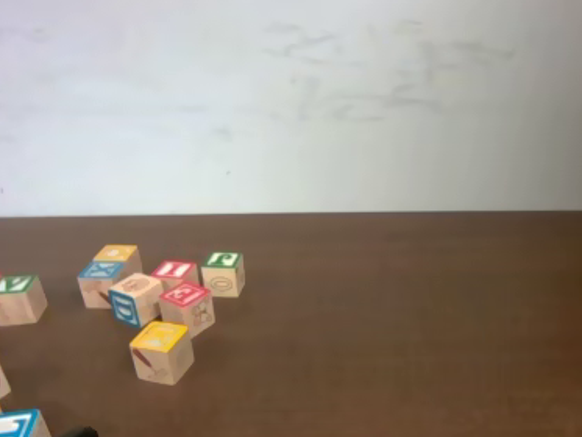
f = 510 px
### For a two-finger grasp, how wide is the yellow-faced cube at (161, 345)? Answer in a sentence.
I'd estimate 4.1 centimeters.

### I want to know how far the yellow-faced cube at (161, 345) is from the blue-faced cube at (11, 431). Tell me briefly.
Estimated: 9.8 centimeters.

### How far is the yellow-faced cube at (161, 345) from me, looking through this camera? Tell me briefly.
Estimated at 34.9 centimeters.

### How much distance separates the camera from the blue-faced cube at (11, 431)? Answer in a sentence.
It's about 28.0 centimeters away.

